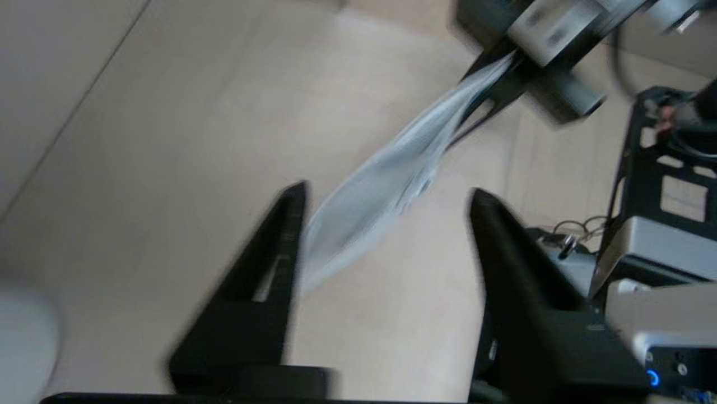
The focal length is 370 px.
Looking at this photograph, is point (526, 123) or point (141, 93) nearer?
point (141, 93)

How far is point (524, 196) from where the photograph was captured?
3.626 feet

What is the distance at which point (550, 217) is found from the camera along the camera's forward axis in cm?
109.2

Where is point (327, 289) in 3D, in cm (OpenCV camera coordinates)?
(-2.3, 5.9, 26.4)

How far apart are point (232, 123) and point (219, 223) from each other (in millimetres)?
87

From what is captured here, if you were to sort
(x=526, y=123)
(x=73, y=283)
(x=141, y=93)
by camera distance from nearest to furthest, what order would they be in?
(x=73, y=283), (x=141, y=93), (x=526, y=123)

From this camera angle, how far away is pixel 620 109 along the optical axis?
125.1 cm

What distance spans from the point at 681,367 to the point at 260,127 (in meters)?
0.535

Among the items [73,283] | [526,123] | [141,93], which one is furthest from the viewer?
[526,123]

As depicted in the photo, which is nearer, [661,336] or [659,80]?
[661,336]

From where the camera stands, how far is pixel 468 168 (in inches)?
11.97

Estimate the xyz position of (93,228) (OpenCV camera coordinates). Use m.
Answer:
(-0.195, 0.015, 0.267)

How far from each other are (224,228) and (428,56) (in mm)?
233

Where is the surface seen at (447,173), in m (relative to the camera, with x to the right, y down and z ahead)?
(0.073, -0.028, 0.301)

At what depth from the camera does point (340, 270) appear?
27.0 cm

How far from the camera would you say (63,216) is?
0.881 feet

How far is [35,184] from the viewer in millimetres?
275

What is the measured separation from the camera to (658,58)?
4.181ft

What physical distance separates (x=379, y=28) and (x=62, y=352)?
1.165 ft

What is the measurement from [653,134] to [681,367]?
0.992ft

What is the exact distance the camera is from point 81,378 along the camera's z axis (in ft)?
0.767

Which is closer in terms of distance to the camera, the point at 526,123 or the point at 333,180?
the point at 333,180

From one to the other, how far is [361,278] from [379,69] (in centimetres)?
18.7
